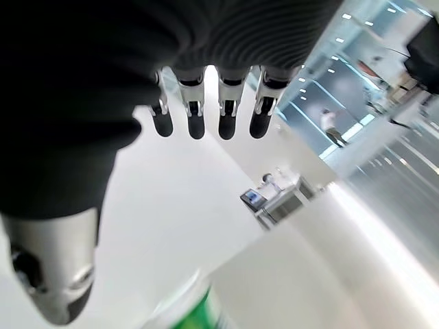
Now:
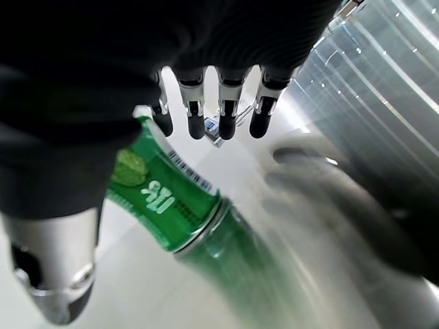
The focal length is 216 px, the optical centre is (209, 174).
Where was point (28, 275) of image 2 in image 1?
on the gripper
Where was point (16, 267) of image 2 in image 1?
on the gripper
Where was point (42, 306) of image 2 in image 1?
on the gripper
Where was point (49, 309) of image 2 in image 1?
on the gripper
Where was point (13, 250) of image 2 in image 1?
on the gripper
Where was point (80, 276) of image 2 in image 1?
on the gripper
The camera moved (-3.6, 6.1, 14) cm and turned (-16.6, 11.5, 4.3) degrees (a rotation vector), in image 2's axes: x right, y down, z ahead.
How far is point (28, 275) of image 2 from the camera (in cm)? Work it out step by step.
Match in image 1: it moves with the camera, so can't triangulate
Estimated depth ~ 5.7 cm
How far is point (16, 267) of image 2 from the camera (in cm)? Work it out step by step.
Match in image 1: it moves with the camera, so can't triangulate
Estimated depth ~ 5.6 cm
